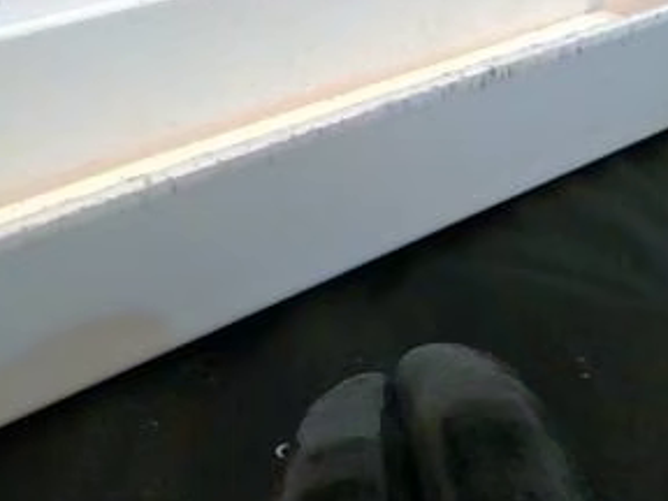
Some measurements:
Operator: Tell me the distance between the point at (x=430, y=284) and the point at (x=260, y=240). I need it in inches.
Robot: 1.7 inches
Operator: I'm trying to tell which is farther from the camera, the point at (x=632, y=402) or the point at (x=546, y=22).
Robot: the point at (x=546, y=22)
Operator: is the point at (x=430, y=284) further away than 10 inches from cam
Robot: no
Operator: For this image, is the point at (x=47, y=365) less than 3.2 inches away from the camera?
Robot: no
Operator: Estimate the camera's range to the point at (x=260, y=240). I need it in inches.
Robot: 5.7 inches
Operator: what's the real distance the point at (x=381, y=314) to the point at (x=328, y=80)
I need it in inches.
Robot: 2.1 inches
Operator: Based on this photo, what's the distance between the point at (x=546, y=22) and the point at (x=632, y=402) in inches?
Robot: 4.3 inches
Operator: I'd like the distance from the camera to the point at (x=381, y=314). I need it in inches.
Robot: 6.6 inches
